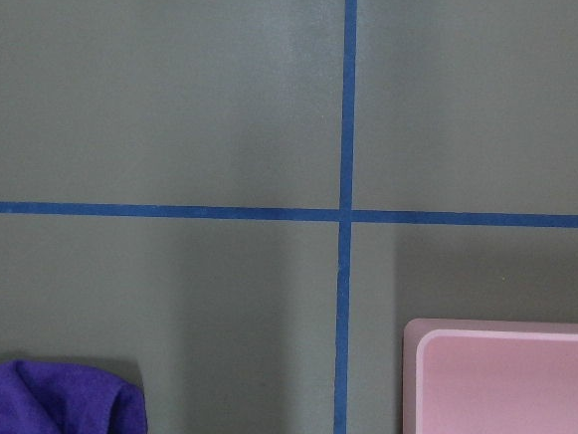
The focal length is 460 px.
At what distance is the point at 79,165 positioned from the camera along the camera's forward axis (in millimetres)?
399

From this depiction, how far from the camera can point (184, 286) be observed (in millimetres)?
385

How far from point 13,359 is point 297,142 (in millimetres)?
305

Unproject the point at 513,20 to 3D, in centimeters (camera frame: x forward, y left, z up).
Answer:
(37.3, -18.5, 16.2)

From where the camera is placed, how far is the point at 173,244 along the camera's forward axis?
388mm

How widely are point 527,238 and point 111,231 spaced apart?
341 millimetres

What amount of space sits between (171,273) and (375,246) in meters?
0.171

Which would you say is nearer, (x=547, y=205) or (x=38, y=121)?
(x=547, y=205)

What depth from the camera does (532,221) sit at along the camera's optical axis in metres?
0.363

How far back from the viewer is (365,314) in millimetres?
371

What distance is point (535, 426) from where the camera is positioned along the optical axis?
0.349 m

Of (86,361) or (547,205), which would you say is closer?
(547,205)

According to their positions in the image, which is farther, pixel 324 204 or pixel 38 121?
pixel 38 121

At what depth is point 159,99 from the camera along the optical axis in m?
0.395

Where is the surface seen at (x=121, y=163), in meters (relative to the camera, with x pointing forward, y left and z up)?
(0.395, 0.143, 0.046)

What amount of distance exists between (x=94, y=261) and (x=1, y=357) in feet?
0.382

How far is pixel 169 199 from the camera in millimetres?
390

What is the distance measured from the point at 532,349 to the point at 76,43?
1.499 ft

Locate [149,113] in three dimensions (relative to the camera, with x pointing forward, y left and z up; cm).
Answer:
(39.6, 11.9, 8.8)

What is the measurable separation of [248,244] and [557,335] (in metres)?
0.228

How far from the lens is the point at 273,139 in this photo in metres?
0.385
